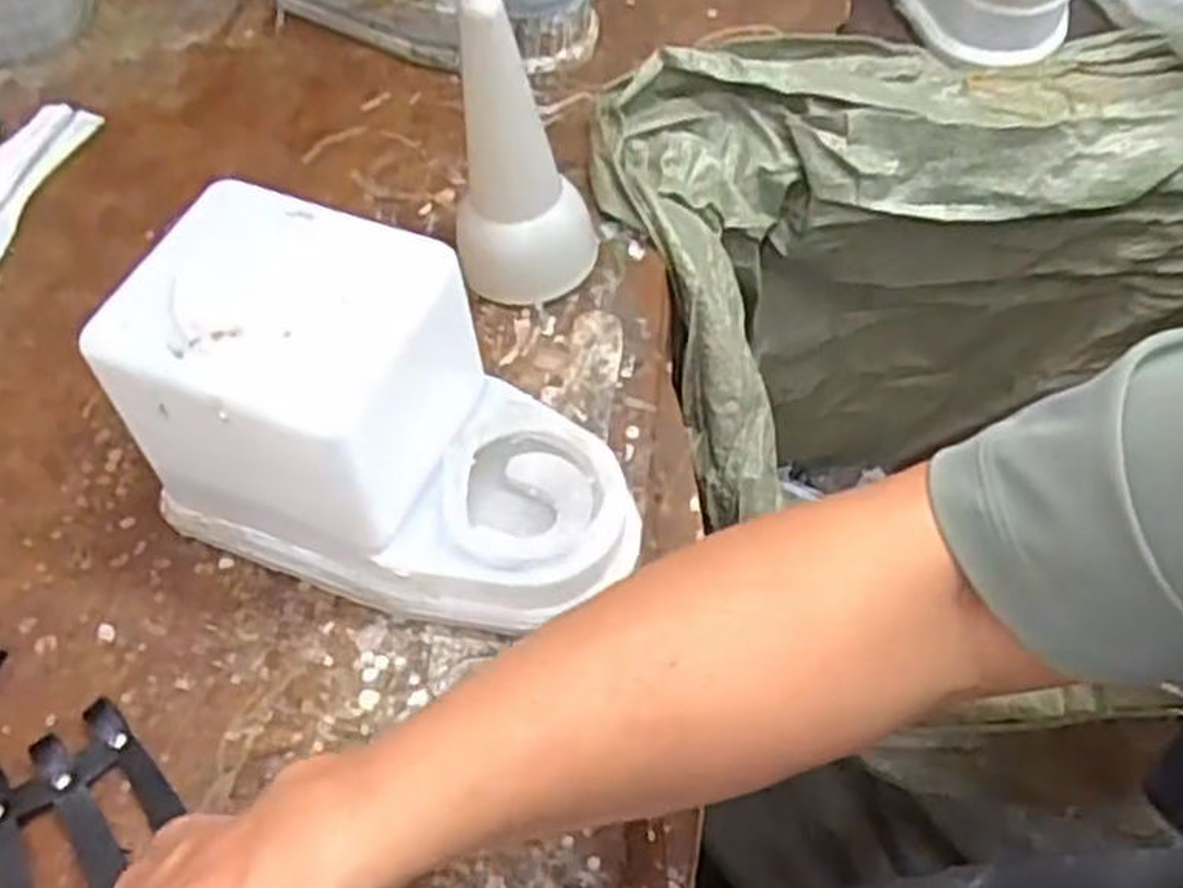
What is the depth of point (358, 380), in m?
0.38
